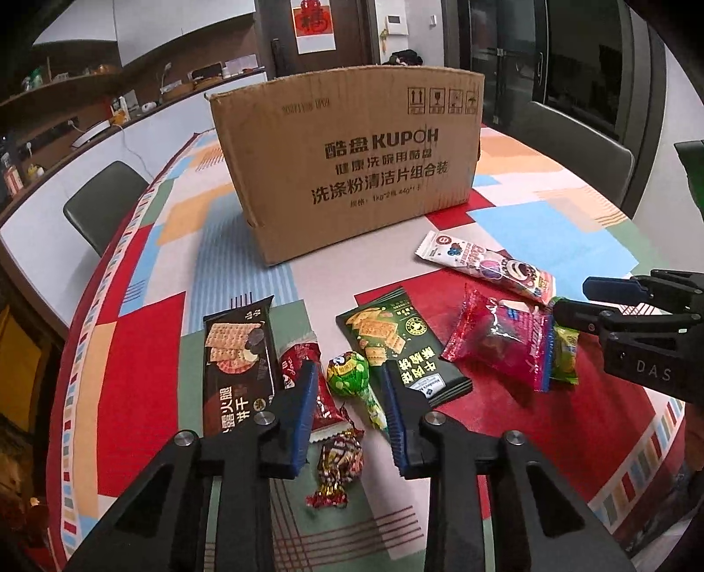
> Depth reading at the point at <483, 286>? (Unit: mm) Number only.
200
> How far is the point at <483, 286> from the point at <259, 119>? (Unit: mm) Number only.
206
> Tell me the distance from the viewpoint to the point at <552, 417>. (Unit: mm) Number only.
125
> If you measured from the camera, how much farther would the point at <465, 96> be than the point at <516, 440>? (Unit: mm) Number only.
111
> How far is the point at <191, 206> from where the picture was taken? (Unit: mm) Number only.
355
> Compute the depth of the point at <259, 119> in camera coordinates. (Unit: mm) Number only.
140
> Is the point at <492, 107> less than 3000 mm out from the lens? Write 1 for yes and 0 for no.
1
